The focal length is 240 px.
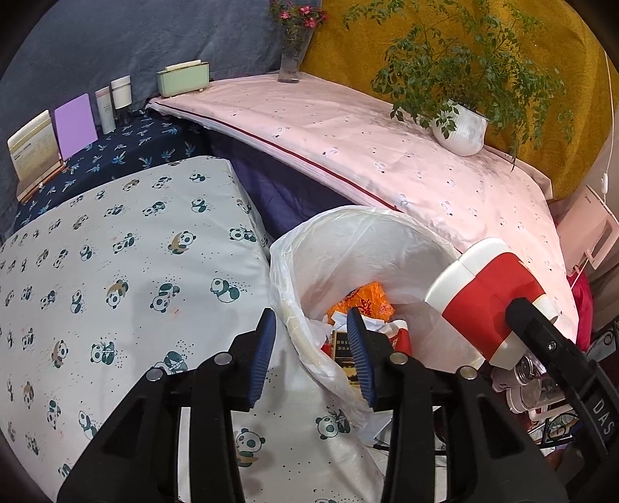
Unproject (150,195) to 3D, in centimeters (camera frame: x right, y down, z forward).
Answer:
(-24.9, -8.7, 30.3)

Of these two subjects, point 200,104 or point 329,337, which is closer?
point 329,337

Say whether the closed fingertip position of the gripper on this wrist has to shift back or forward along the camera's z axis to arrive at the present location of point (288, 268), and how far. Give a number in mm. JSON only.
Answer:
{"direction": "forward", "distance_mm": 95}

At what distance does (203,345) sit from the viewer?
0.182 m

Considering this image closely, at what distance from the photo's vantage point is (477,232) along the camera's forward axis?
29.0cm

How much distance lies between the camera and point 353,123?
1.679 feet

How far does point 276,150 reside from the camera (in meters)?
0.384

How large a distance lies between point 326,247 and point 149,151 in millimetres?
600

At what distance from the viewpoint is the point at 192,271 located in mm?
230

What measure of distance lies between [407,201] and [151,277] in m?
0.334

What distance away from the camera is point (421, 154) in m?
0.453

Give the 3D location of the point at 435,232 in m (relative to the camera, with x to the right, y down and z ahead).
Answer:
(0.169, -0.026, 0.290)

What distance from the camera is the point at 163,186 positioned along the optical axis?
0.322 m

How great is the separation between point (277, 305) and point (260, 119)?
0.383 metres

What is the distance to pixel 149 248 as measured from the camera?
0.789ft

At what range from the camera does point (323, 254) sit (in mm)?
327

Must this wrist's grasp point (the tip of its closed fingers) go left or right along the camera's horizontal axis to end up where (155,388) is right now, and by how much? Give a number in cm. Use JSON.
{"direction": "left", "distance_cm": 5.1}

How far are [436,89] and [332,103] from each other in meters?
0.318

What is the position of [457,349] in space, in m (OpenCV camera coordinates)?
(0.179, 0.118, 0.231)

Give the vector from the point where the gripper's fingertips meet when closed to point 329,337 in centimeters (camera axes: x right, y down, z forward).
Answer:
(2.9, 9.3, 21.0)

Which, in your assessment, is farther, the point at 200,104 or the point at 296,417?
the point at 200,104

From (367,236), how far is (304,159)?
0.525ft

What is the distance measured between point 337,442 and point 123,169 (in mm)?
738

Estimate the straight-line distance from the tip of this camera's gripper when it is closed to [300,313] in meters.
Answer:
0.074

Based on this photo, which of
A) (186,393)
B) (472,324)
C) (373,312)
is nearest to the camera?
(186,393)

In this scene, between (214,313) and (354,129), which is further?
(354,129)

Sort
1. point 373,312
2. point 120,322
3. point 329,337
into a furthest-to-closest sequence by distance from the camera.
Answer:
1. point 373,312
2. point 329,337
3. point 120,322
